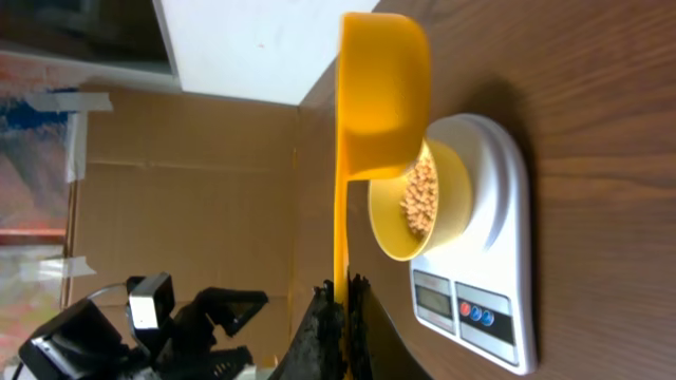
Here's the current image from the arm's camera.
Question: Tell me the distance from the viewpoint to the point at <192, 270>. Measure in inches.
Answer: 38.4 inches.

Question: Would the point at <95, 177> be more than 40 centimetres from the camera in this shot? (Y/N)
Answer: Y.

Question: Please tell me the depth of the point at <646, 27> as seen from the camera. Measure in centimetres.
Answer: 20.7 centimetres.

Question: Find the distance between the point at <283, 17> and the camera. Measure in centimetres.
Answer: 62.4 centimetres.

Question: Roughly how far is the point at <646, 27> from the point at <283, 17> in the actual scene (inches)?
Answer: 21.6 inches.

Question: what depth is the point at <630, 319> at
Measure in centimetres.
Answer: 20.8 centimetres.

